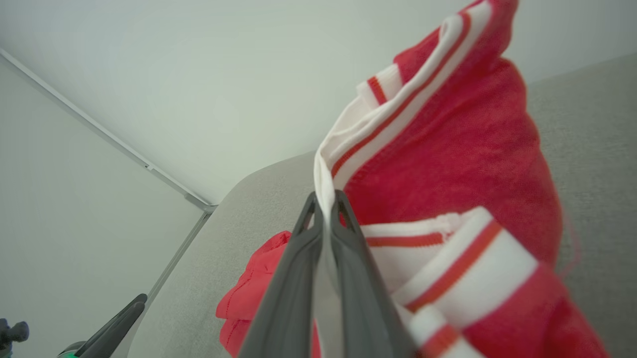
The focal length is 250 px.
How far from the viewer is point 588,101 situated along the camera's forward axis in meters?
0.178

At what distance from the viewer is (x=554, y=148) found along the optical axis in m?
0.174

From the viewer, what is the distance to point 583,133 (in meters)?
0.165

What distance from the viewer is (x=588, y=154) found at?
0.511ft
